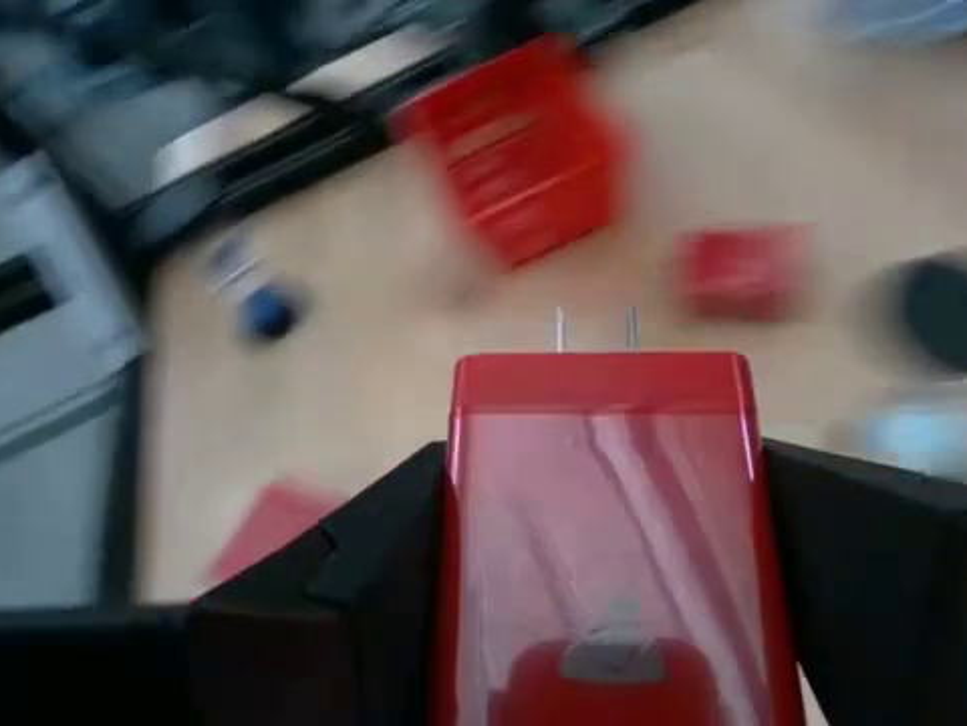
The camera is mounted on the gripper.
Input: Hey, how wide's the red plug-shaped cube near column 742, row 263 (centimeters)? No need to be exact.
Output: 5 centimeters
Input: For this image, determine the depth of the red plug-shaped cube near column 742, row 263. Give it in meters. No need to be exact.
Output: 0.33 meters
